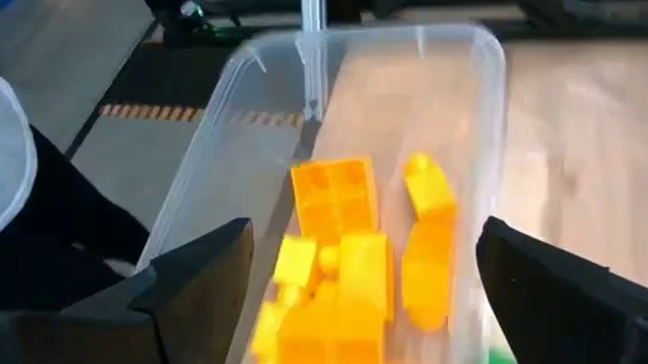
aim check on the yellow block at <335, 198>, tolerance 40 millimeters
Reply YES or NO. NO.
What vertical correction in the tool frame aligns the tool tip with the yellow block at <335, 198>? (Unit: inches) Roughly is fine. Down 3 inches.
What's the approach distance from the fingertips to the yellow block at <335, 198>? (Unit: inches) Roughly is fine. 8 inches.
